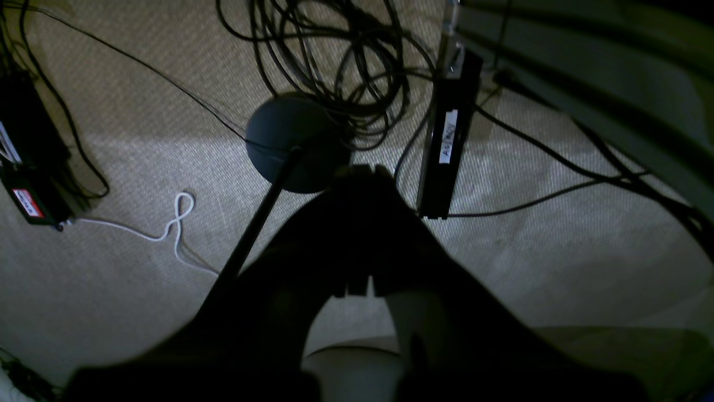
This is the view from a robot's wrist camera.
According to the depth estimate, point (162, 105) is 11.3 inches from the camera.
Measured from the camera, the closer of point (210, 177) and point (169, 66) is point (169, 66).
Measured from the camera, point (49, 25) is 10.2 inches away.
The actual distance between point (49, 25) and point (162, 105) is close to 4.3 inches.
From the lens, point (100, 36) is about 10.3 inches away.
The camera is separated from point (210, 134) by 11.8 inches.
